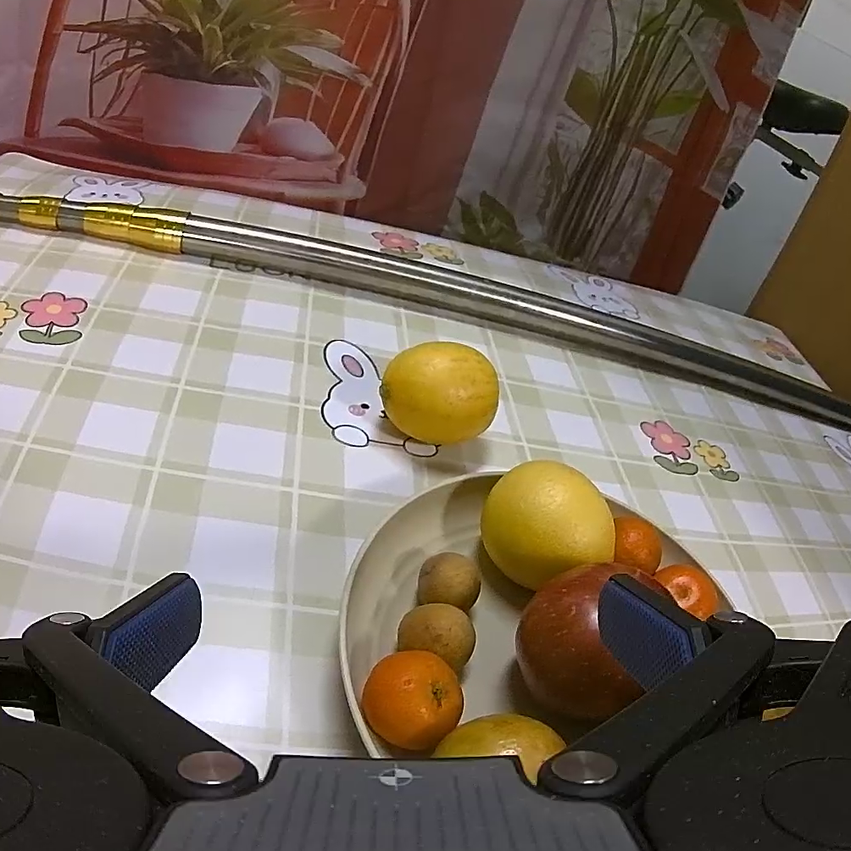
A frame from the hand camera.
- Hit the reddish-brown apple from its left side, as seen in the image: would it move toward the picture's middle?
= no
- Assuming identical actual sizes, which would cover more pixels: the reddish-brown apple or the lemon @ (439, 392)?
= the reddish-brown apple
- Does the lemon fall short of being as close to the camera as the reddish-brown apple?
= yes
